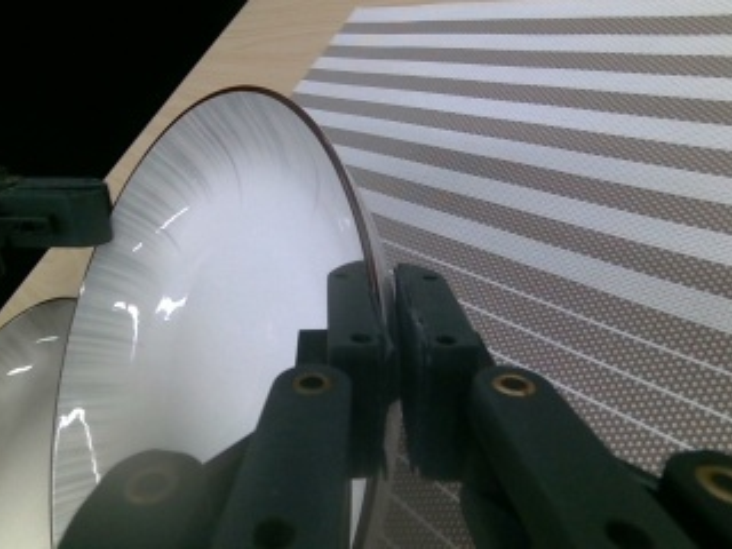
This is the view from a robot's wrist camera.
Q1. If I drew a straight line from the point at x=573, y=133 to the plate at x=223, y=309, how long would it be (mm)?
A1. Approx. 166 mm.

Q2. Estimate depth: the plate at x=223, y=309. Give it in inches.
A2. Approx. 7.2 in.

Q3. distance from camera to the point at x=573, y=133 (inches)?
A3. Approx. 8.7 in.

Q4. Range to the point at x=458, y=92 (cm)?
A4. Approx. 26.7 cm.

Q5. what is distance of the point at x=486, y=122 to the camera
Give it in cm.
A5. Approx. 24.8 cm.

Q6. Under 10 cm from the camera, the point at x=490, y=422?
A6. Yes.

